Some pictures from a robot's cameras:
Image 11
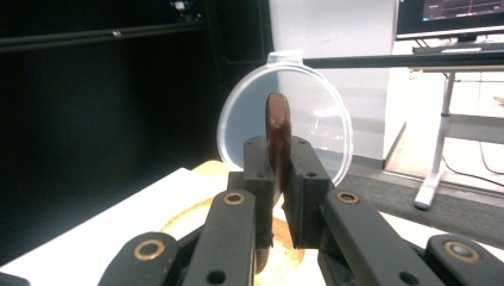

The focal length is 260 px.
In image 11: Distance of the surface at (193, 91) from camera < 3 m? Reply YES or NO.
YES
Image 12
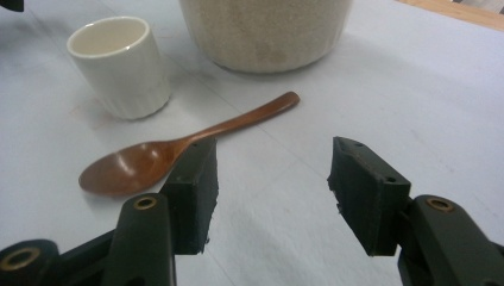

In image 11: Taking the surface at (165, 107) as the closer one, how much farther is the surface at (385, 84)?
The gap is 0.26 m.
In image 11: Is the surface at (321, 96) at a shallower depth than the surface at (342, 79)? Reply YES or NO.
YES
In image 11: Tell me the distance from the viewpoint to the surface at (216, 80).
1.52 m from the camera.
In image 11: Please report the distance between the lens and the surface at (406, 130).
I'd estimate 2.23 m.
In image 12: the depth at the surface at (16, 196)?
It's about 0.19 m away.
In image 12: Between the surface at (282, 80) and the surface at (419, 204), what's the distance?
roughly 0.21 m
